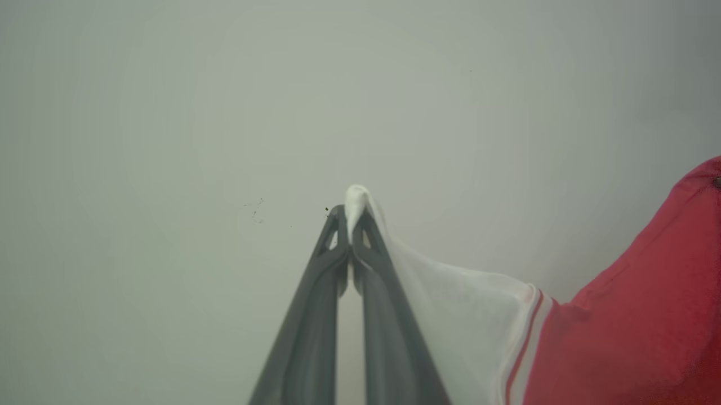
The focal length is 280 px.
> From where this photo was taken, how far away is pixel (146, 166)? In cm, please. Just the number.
34.8
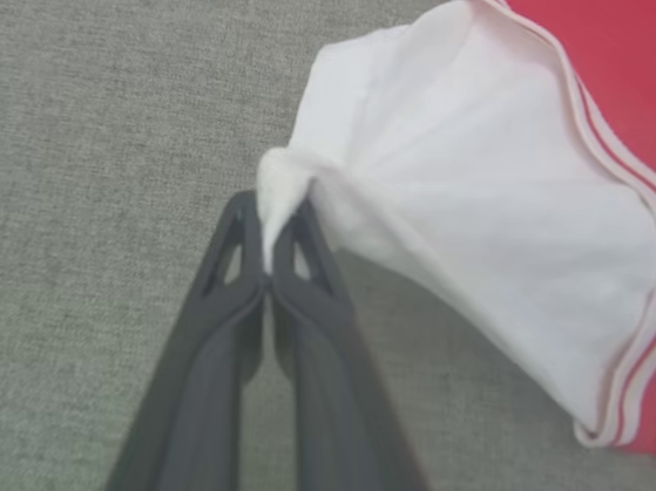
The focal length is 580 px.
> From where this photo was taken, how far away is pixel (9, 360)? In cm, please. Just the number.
14.2
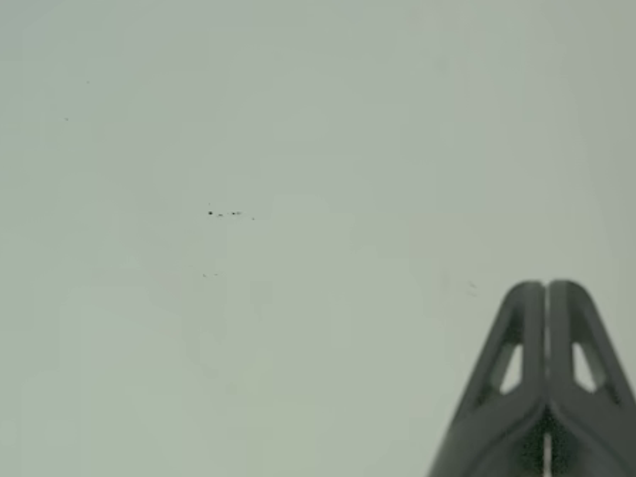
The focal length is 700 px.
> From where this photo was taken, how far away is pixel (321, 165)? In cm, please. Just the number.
70.2
